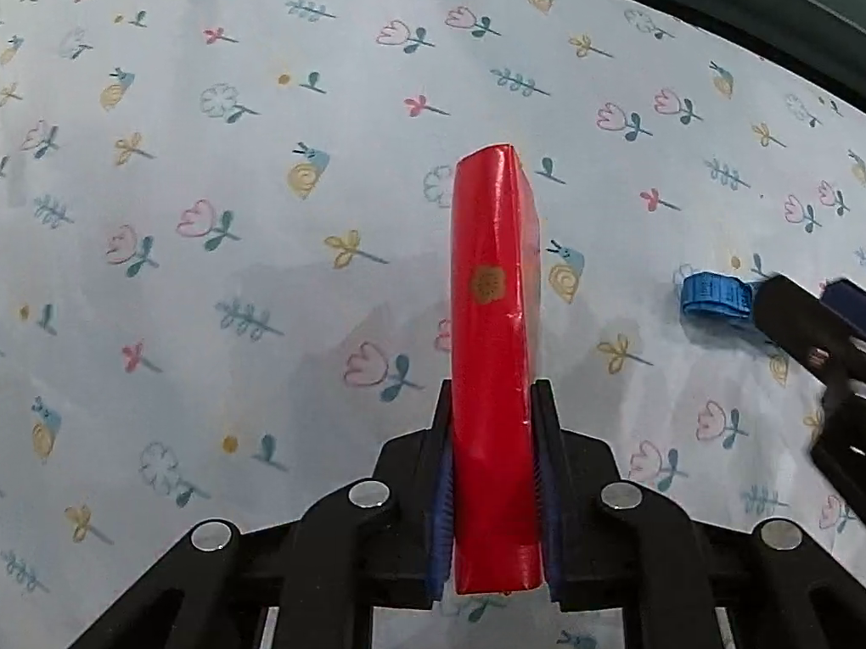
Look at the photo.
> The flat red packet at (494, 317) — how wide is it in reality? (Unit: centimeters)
About 1.5 centimeters.
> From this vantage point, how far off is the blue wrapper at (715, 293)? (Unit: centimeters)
About 17.0 centimeters.
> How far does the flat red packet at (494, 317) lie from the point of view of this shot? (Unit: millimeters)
About 98 millimeters.
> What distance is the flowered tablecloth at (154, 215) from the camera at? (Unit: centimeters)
About 15.5 centimeters.
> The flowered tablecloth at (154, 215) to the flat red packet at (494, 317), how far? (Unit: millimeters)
About 134 millimeters.
